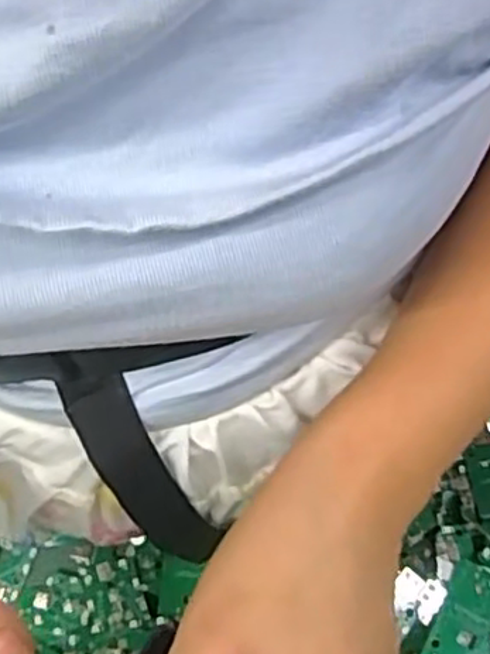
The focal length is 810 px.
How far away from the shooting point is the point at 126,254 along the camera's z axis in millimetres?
191

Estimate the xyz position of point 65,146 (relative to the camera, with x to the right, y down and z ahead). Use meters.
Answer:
(-0.039, -0.040, 0.178)

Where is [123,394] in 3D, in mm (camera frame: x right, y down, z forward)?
(-43, 24, 299)

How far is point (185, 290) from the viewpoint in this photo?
0.653 ft

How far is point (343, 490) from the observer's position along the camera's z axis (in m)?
0.26

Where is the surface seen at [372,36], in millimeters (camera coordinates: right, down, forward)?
(25, -58, 155)

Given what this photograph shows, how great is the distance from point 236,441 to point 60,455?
0.07 m

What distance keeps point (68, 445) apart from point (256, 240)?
0.15 metres

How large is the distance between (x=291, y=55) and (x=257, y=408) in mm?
173

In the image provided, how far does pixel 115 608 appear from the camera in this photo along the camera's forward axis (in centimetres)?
48.7

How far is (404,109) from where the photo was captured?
0.18 metres

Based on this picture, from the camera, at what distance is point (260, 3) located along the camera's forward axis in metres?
0.16

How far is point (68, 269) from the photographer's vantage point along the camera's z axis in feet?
0.63

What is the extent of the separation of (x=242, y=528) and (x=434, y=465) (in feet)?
0.22

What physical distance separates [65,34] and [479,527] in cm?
39.8

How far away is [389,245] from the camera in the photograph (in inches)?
8.36

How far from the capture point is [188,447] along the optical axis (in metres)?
0.32
